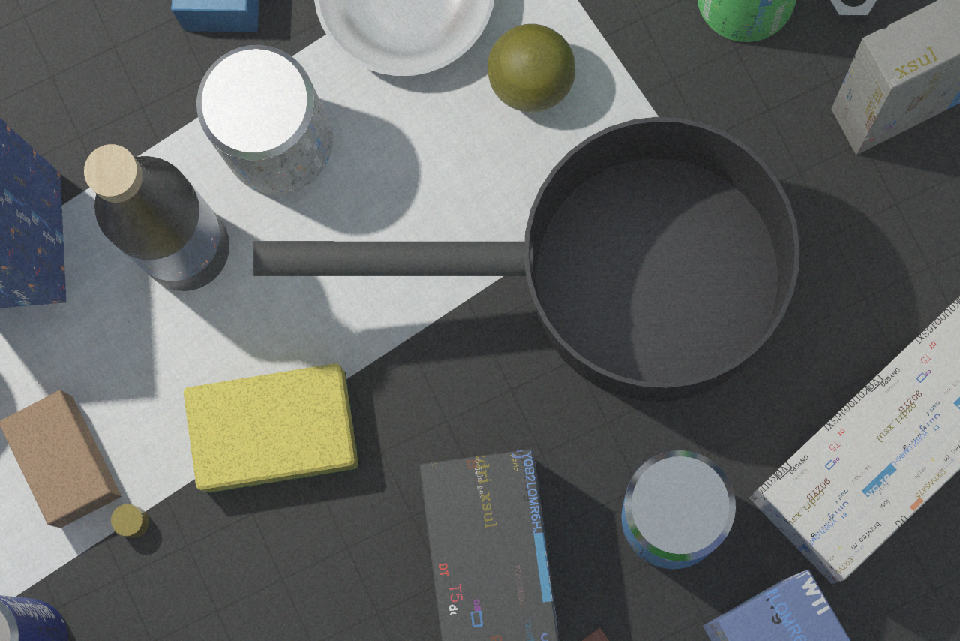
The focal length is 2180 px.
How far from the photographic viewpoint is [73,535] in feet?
4.690

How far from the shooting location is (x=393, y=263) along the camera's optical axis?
1.336 meters

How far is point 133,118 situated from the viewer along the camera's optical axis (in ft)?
4.828

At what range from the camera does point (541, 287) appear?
143.6 centimetres

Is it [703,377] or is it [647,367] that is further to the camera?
[647,367]

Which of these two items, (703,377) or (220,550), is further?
(220,550)

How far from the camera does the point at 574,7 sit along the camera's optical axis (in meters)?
1.468

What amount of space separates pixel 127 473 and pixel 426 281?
0.235m

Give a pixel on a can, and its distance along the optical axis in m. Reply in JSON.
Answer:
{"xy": [677, 509], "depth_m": 1.292}

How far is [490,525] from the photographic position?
134.2 centimetres

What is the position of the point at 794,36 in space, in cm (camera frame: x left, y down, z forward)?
(-21.1, -19.0, 145.8)

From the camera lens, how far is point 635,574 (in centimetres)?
140.8

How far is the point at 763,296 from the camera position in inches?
56.20

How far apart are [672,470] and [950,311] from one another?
0.682ft

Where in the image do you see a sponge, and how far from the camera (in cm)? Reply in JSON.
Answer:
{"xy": [271, 428], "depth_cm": 139.9}

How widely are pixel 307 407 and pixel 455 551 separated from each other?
0.142 meters

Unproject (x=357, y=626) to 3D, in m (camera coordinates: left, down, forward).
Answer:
(0.080, 0.198, 1.412)

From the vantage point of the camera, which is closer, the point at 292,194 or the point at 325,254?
the point at 325,254

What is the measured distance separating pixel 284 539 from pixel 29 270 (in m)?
0.241
